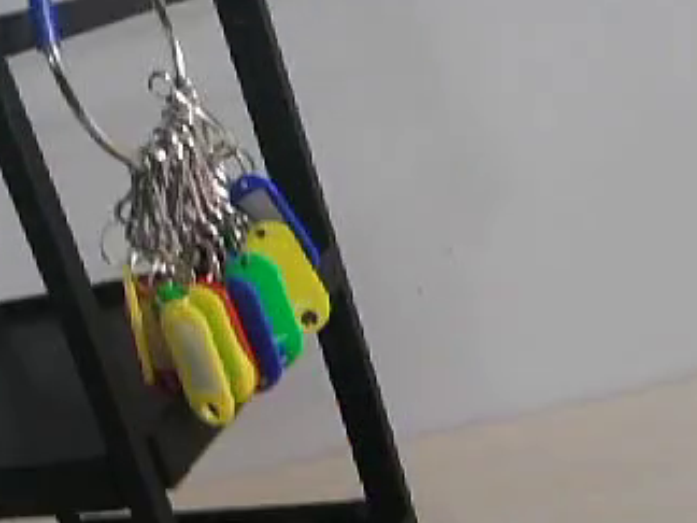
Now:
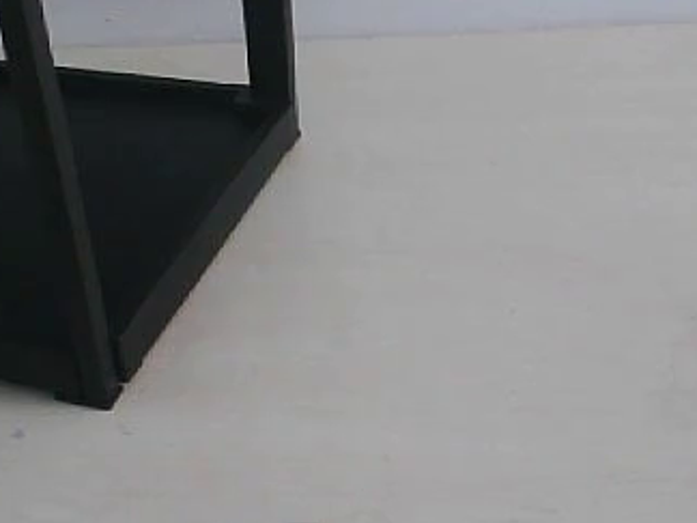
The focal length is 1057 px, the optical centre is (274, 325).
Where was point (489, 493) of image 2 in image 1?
out of view
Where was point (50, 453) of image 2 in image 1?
out of view
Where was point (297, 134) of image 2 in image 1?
out of view
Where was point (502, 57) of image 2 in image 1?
[599, 425]
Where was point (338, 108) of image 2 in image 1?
[453, 503]
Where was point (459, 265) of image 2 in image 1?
out of view
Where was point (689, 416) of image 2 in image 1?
out of view
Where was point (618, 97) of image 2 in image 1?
out of view
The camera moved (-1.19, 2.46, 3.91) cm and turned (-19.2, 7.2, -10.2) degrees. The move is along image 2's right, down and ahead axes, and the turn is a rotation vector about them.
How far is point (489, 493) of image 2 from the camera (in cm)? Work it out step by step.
Match in image 1: out of view, so can't triangulate
Depth ≈ 35.2 cm
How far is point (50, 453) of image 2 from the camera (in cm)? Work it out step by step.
Match in image 1: out of view, so can't triangulate
Depth ≈ 38.3 cm
